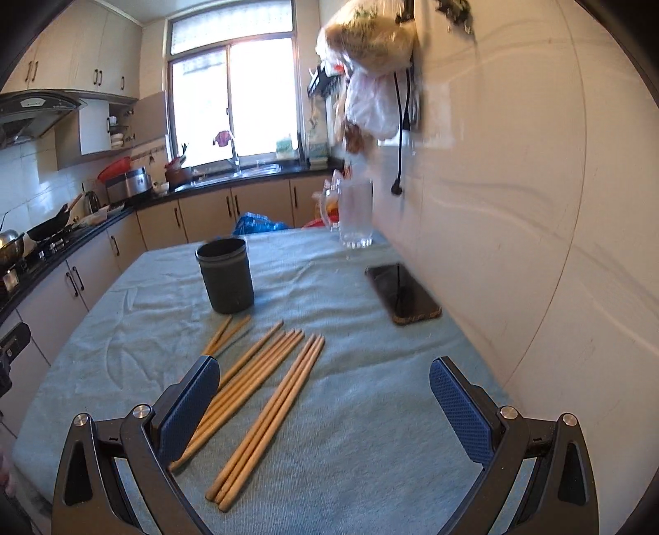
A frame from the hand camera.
In this image, the depth of the black phone at <401, 292> is roughly 0.393 metres.
In the comparison between point <315, 256> and the dark cylindrical holder at <225, 277>, the closer to the camera is the dark cylindrical holder at <225, 277>.
Of the two, point <161, 162> and point <461, 183>, the farther is point <161, 162>.
The direct distance between the dark cylindrical holder at <225, 277> and the black phone at <401, 292> works out to 0.270 metres.
